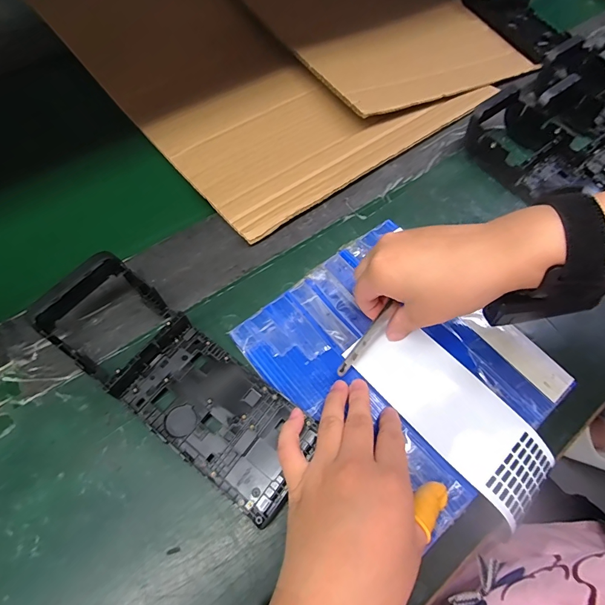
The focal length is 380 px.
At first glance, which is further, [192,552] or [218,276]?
[218,276]

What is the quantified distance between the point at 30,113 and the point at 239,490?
1.840 ft

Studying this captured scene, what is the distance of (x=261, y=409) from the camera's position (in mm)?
272

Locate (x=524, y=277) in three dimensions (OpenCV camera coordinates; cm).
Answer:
(12.9, -1.4, 22.0)

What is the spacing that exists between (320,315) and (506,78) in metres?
0.415

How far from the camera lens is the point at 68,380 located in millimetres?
292

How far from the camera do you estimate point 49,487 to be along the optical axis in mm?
255

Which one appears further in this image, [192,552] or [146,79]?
[146,79]

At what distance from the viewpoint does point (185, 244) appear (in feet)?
1.152

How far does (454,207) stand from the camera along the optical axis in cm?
38.4

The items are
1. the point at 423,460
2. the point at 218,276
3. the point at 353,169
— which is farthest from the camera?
the point at 353,169

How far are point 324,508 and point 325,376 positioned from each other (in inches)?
4.16

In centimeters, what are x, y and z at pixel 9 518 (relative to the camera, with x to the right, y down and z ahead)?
(-18.9, 13.9, 24.6)

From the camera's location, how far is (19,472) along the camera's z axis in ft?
0.852

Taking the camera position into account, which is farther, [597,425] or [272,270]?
[597,425]

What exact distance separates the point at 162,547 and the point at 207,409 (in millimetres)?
87

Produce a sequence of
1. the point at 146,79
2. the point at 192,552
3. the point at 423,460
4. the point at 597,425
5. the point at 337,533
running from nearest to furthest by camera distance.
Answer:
the point at 337,533 < the point at 192,552 < the point at 423,460 < the point at 146,79 < the point at 597,425

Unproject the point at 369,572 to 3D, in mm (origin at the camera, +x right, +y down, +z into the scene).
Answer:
(32, 127, 180)

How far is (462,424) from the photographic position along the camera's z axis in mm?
278

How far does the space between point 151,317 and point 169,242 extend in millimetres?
77

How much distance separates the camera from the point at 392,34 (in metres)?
0.523

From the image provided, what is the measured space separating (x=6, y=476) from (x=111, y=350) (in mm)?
103

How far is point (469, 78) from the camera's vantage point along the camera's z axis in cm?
47.3
